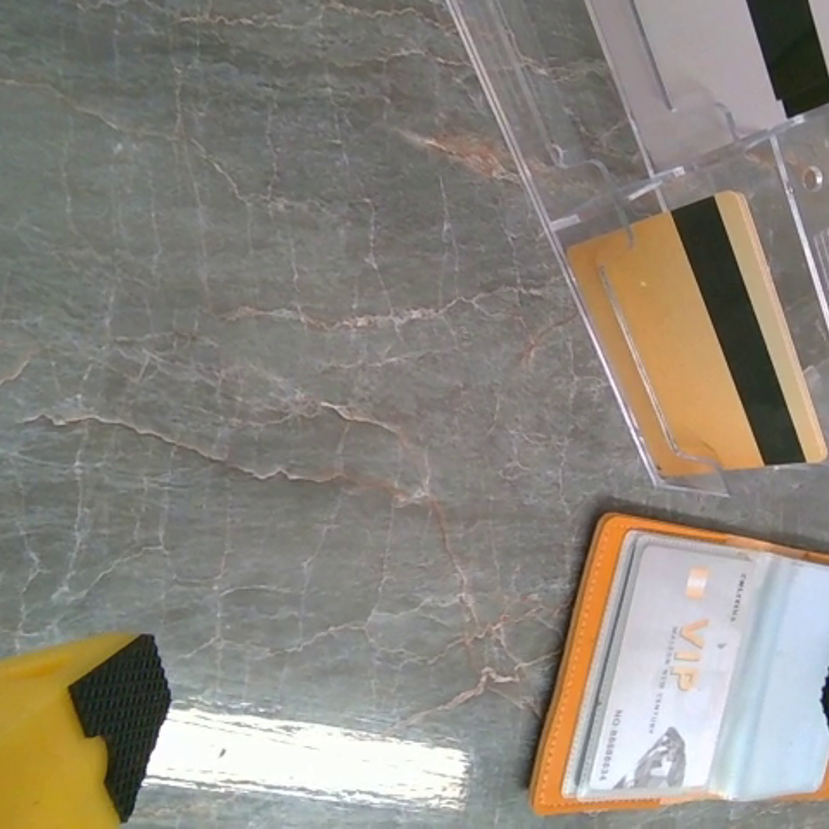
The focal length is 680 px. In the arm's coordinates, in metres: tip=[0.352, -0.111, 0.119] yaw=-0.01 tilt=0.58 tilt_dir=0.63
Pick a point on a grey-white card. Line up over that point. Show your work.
Grey-white card: pixel (753, 52)
Going straight down, the gripper lands at: (318, 501)
Error right in the image ~ 0.100 m
Error up in the image ~ 0.115 m
Image right, in the arm's axes = (cos(yaw), sin(yaw)) = (cos(-0.01), sin(-0.01)) = (1.000, -0.010)
Image up, in the arm's axes = (-sin(yaw), cos(yaw)) = (0.010, 1.000)
Move = error right * image right + error up * image up = 0.100 * (1.000, -0.010) + 0.115 * (0.010, 1.000) = (0.101, 0.114) m
New position = tip + move = (0.352, -0.111) + (0.101, 0.114) = (0.453, 0.003) m
Distance to move = sqrt(0.101**2 + 0.114**2) = 0.152 m
Lined up before the move (within 0.02 m)? 0.152 >= 0.02, so no
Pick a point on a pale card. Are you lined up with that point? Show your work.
Pale card: pixel (684, 683)
Going straight down, the gripper lands at: (318, 501)
Error right in the image ~ 0.124 m
Error up in the image ~ -0.079 m
Image right, in the arm's axes = (cos(yaw), sin(yaw)) = (cos(-0.01), sin(-0.01)) = (1.000, -0.010)
Image up, in the arm's axes = (-sin(yaw), cos(yaw)) = (0.010, 1.000)
Move = error right * image right + error up * image up = 0.124 * (1.000, -0.010) + (-0.079) * (0.010, 1.000) = (0.123, -0.080) m
New position = tip + move = (0.352, -0.111) + (0.123, -0.080) = (0.475, -0.191) m
Distance to move = sqrt(0.123**2 + (-0.080)**2) = 0.147 m
Lined up (within 0.02 m)? 0.147 >= 0.02, so no
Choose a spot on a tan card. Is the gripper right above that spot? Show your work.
Tan card: pixel (710, 337)
Going straight down, the gripper lands at: (318, 501)
Error right in the image ~ 0.107 m
Error up in the image ~ 0.044 m
Image right, in the arm's axes = (cos(yaw), sin(yaw)) = (cos(-0.01), sin(-0.01)) = (1.000, -0.010)
Image up, in the arm's axes = (-sin(yaw), cos(yaw)) = (0.010, 1.000)
Move = error right * image right + error up * image up = 0.107 * (1.000, -0.010) + 0.044 * (0.010, 1.000) = (0.107, 0.043) m
New position = tip + move = (0.352, -0.111) + (0.107, 0.043) = (0.459, -0.068) m
Distance to move = sqrt(0.107**2 + 0.043**2) = 0.115 m
Lined up (within 0.02 m)? 0.115 >= 0.02, so no
